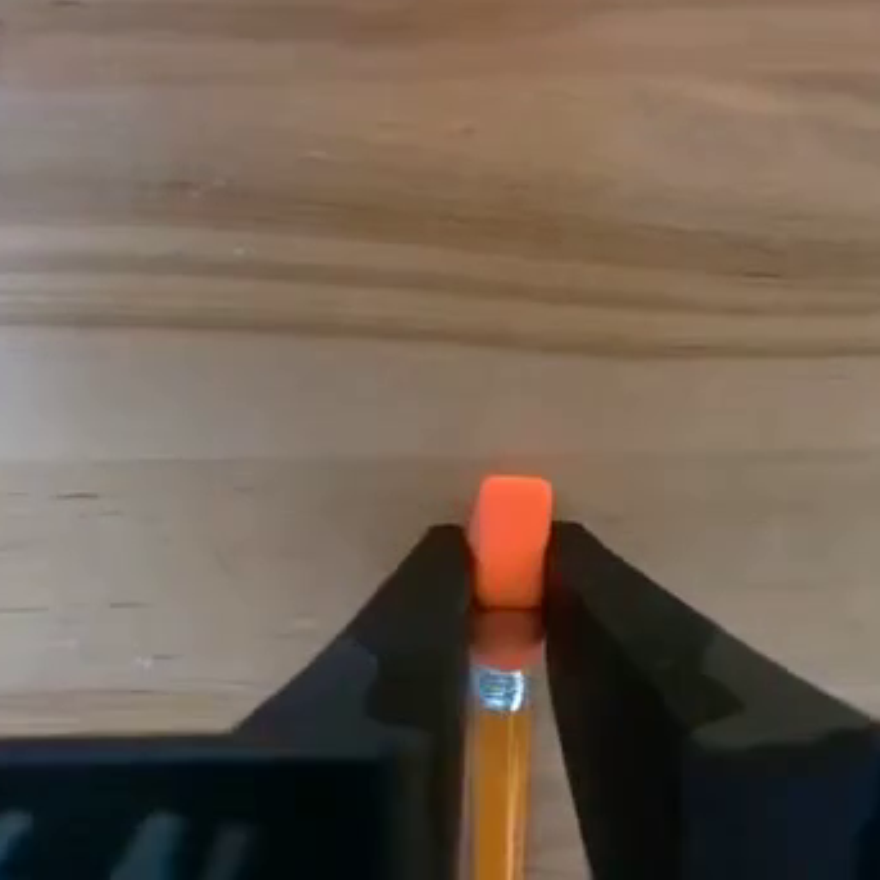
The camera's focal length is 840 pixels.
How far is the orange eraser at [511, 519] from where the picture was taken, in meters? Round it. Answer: 0.10 meters
